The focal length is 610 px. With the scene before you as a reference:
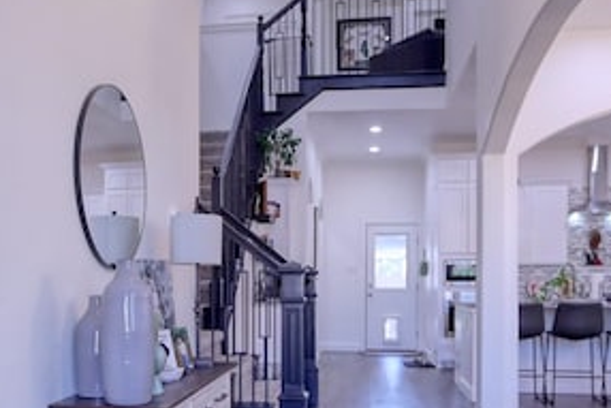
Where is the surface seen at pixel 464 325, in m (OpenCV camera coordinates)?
(1.75, 1.38, 6.81)

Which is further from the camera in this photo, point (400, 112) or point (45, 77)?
point (400, 112)

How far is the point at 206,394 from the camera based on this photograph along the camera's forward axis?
101 inches

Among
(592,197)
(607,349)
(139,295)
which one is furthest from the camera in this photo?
(592,197)

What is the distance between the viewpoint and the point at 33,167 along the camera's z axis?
6.63ft

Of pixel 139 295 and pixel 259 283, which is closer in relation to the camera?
pixel 139 295

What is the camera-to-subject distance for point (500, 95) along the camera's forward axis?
4.22 metres

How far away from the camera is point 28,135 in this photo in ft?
6.59

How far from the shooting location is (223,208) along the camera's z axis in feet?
15.0

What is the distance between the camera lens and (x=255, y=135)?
6.63m

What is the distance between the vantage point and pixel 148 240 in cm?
315

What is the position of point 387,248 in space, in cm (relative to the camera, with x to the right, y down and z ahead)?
(132, 79, 1022)

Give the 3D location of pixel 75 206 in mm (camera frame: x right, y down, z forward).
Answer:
(-876, 17, 2302)

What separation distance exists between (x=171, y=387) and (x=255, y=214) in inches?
152

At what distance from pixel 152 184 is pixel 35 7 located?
1284 mm

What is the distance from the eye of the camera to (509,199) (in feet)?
16.8

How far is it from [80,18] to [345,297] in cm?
819

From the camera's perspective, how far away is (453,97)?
6.61 meters

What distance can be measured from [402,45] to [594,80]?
9.81 ft

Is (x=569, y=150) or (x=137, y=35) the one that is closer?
(x=137, y=35)

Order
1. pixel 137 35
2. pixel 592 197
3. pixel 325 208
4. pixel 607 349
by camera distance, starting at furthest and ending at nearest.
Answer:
pixel 325 208, pixel 592 197, pixel 607 349, pixel 137 35

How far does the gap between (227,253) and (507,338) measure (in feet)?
7.70

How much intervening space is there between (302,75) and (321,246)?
3.43m
